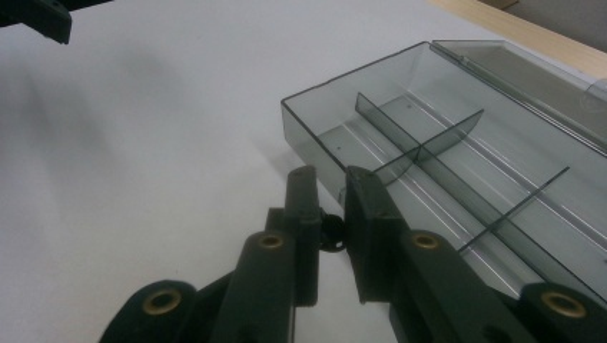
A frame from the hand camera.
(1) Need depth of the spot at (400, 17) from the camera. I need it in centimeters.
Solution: Approximately 33.7 centimeters.
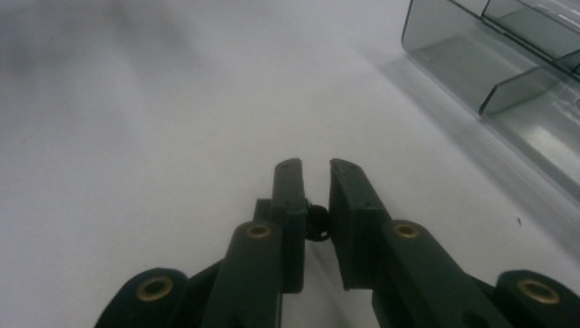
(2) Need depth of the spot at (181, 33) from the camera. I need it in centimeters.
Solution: Approximately 20.7 centimeters.
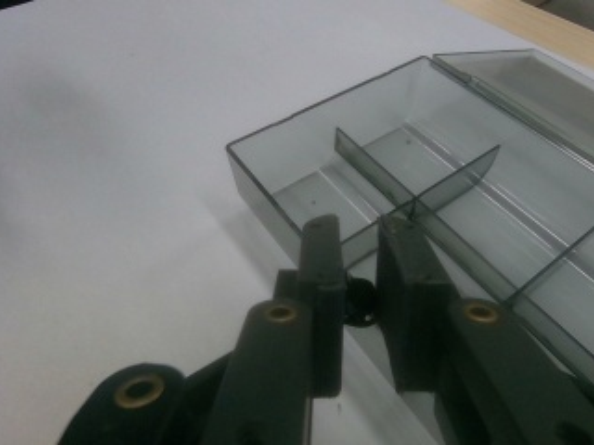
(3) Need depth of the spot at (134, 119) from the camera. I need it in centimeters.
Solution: Approximately 26.7 centimeters.
